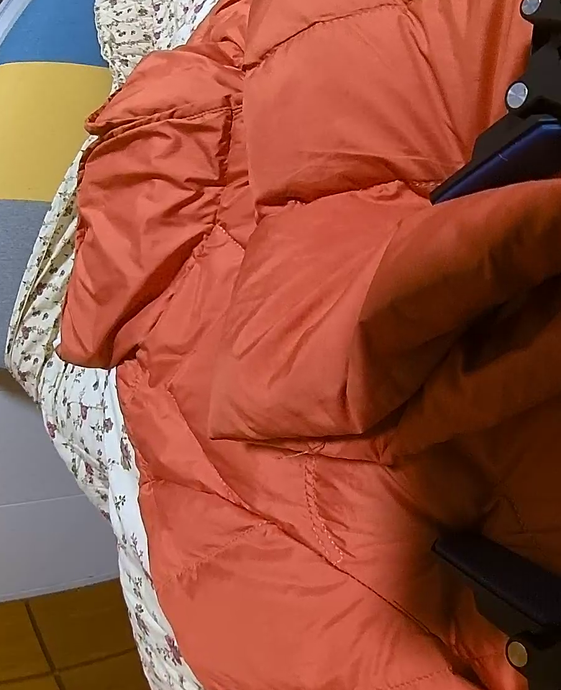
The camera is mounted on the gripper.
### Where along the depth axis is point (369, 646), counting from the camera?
approximately 91 mm

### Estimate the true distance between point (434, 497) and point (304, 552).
approximately 50 mm

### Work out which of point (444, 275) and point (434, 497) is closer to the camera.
point (444, 275)

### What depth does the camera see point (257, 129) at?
approximately 146 mm

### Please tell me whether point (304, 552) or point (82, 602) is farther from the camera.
point (82, 602)

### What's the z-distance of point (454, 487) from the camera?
approximately 92 mm

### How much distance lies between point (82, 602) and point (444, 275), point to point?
approximately 1678 mm

